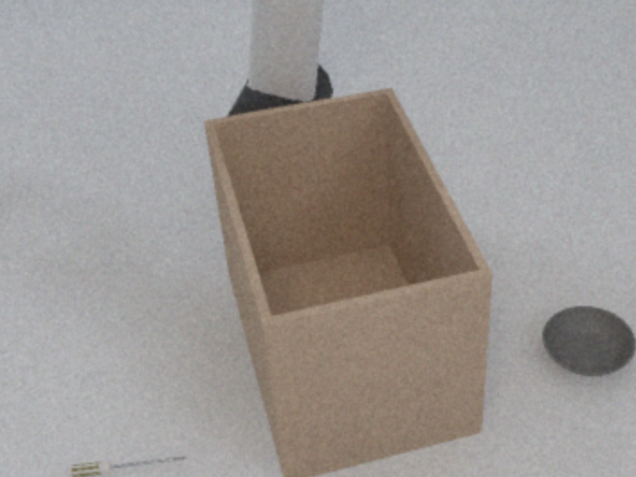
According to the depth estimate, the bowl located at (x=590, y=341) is 110.8 cm from the camera.
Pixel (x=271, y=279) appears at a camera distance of 121.3 cm.
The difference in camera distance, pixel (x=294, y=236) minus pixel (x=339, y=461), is 19.4 cm.
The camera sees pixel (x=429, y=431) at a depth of 101.0 cm.
